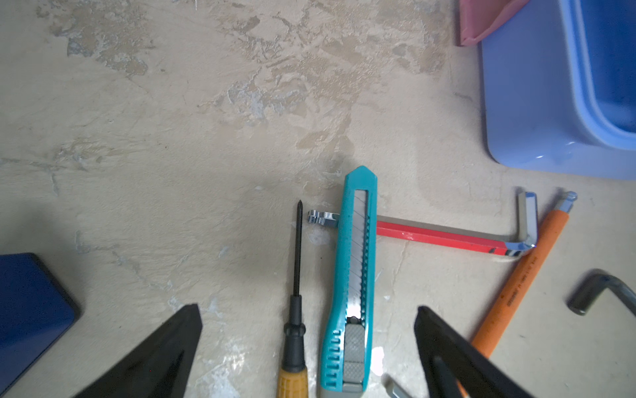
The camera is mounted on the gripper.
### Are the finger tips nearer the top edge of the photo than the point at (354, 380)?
Yes.

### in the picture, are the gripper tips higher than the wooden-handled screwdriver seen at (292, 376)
Yes.

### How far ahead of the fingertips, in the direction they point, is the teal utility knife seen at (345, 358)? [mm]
Estimated 23 millimeters.

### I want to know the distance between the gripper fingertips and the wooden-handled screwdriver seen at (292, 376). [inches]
Roughly 3.0 inches.

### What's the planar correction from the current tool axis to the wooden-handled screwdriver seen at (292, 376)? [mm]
The gripper should go 7 millimeters left and 75 millimeters down.

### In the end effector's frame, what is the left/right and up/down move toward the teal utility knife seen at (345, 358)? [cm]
The in-plane displacement from the gripper axis to the teal utility knife seen at (345, 358) amounts to 2.8 centimeters right and 6.9 centimeters down.

